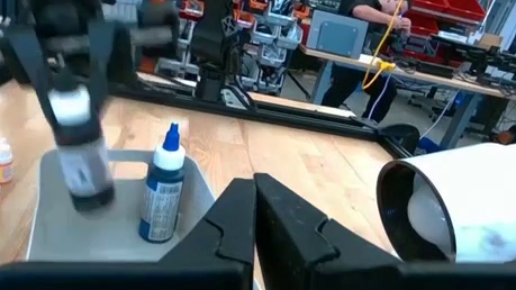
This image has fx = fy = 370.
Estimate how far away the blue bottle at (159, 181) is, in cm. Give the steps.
Actual span ≈ 3.1 cm
Endpoints: (146, 179), (182, 185)
Span in pixels = √((182 − 146)² + (185 − 179)²) = 36 px
Distance from the camera = focal length × actual span / span in pixels = 370 × 3.1 / 36 = 31.9 cm
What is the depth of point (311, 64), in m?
2.561
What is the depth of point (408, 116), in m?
3.818
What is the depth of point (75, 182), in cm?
27.6
